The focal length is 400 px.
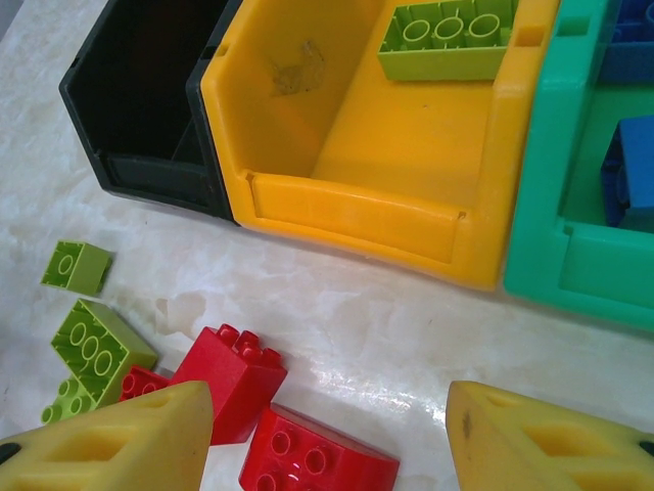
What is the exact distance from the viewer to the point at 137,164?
8.80 inches

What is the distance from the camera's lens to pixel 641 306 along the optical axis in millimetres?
110

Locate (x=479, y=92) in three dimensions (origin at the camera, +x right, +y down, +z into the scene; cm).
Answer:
(7.3, -7.6, 19.2)

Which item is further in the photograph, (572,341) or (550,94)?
(572,341)

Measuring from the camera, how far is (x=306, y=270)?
0.669 feet

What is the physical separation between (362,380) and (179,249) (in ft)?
0.472

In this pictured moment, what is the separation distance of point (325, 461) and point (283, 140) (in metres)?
0.140

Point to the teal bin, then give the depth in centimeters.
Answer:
(542,205), 11.0 centimeters

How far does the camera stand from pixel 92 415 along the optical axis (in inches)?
2.84

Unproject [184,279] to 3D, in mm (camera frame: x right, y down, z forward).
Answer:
(-85, 18, 239)

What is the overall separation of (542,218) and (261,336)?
0.140 m

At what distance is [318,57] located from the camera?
201 millimetres

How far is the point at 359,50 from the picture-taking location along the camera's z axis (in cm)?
22.9

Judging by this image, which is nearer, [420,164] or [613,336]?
[613,336]

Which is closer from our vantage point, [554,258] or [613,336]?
[554,258]

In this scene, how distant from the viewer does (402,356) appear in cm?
16.9

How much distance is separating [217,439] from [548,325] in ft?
0.458

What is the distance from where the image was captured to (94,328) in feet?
0.750
